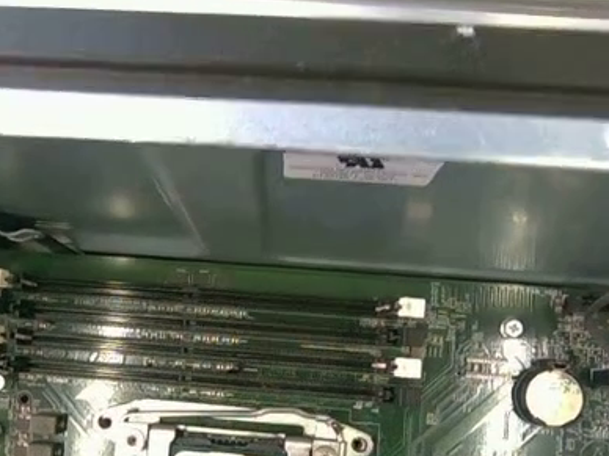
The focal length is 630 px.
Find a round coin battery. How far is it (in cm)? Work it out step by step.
Position in the image: (548, 394)
Endpoints: (522, 371), (573, 422)
Apparent span = √((573 − 522)² + (422 − 371)²) = 72 px
Real span ≈ 2.4 cm
Distance from the camera = focal length × real span / apparent span = 630 × 2.4 / 72 = 21.0 cm
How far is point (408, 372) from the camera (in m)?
0.210
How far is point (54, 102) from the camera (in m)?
0.087
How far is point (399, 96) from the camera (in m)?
0.084
